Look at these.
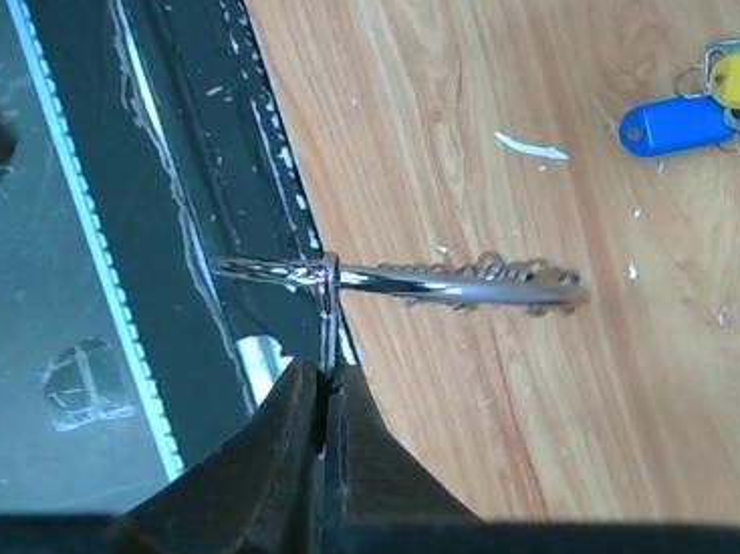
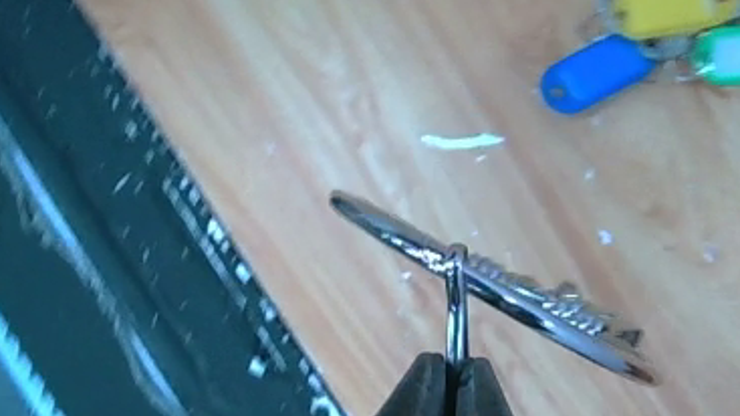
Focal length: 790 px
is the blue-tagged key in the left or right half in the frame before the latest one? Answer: right
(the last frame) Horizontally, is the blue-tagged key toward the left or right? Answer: right
